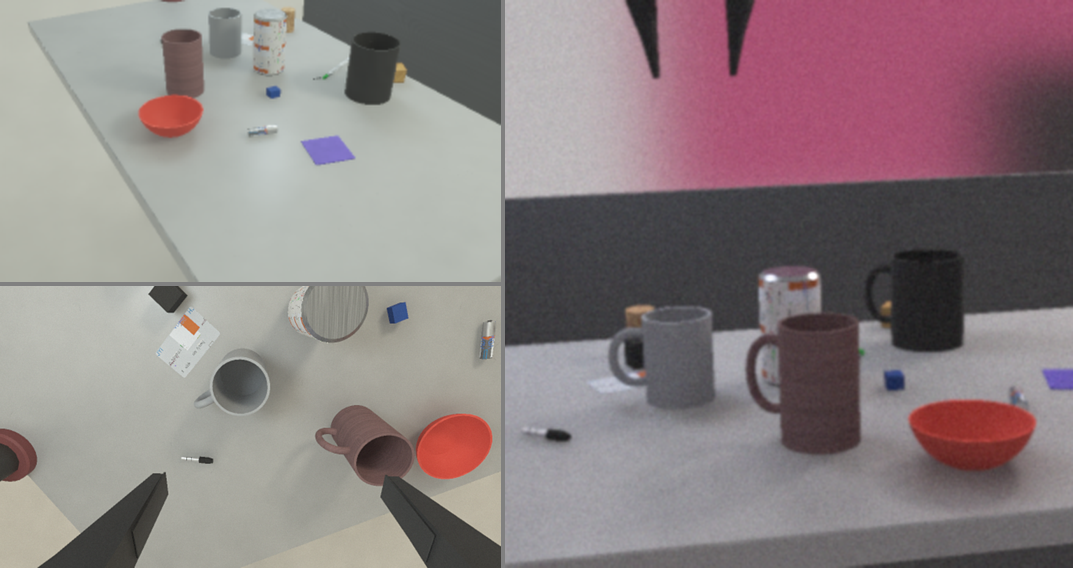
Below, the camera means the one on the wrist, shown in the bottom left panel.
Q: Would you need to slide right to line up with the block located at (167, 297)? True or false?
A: false
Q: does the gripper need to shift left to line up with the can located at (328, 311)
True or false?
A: false
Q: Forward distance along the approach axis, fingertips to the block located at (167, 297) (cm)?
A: I'd say 30.1 centimeters.
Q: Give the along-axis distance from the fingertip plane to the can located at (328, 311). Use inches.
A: 8.2 inches.
